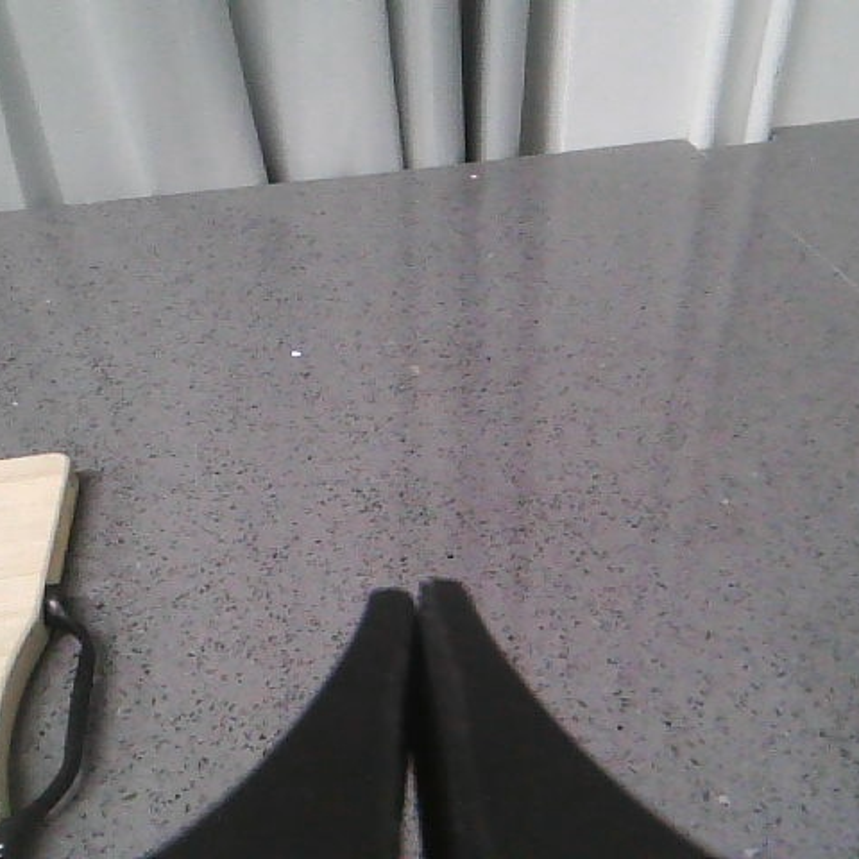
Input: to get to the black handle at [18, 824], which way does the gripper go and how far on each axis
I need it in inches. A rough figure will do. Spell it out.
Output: left five inches, down six inches, forward five inches
